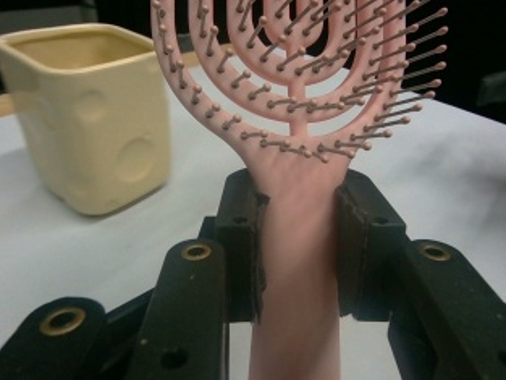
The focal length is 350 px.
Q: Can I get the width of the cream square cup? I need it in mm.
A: 101
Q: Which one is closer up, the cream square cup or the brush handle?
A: brush handle
